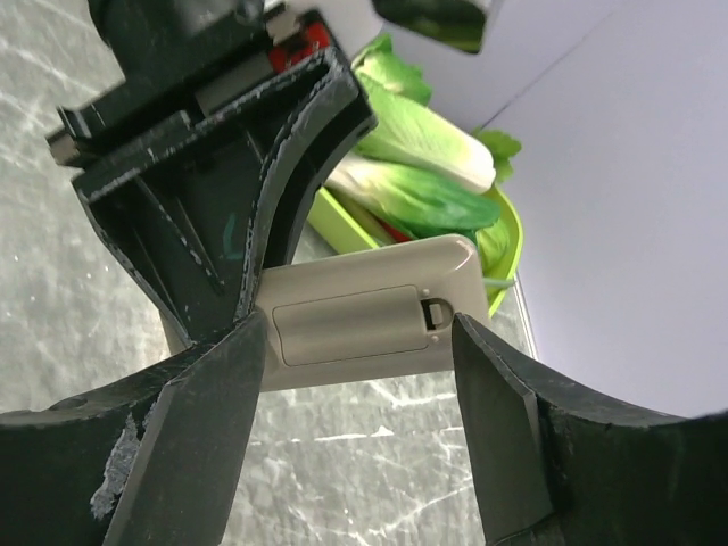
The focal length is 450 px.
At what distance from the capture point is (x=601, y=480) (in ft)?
0.174

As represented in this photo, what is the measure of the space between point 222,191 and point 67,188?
34.9 cm

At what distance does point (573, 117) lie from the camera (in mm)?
715

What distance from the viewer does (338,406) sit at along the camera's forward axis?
0.478 m

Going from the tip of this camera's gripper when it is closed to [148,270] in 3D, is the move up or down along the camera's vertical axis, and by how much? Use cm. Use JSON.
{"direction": "up", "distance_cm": 1.9}

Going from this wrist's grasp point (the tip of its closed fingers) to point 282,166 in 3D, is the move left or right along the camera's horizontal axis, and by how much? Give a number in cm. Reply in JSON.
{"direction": "left", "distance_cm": 2.4}

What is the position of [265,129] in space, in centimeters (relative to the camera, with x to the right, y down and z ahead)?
(-3.6, -4.7, 14.9)

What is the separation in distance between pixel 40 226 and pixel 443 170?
1.336ft

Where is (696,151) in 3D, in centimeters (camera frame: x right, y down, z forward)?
(40.9, -15.0, 55.8)

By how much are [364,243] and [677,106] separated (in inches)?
18.17

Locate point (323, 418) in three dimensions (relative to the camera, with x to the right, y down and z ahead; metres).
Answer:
(-0.051, 0.153, 0.464)

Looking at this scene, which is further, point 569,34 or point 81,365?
point 569,34

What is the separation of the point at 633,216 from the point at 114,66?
26.78 inches

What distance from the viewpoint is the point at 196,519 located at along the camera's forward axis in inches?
3.73

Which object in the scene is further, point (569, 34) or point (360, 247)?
point (569, 34)

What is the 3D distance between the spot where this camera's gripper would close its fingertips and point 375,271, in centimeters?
2.4

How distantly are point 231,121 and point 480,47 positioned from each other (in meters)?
0.087

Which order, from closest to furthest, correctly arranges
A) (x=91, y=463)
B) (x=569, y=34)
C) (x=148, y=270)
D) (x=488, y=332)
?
(x=91, y=463) < (x=488, y=332) < (x=148, y=270) < (x=569, y=34)

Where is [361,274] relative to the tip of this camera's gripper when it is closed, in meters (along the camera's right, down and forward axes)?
(0.001, -0.017, 0.015)

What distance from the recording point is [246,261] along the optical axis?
156mm

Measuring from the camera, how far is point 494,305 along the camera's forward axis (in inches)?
22.24

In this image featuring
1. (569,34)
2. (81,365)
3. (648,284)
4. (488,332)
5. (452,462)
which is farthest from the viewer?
(569,34)

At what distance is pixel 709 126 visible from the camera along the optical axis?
55.0 cm

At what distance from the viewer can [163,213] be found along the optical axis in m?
0.155

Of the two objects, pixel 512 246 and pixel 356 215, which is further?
pixel 512 246

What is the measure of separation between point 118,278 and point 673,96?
27.60 inches

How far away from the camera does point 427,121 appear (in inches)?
19.65
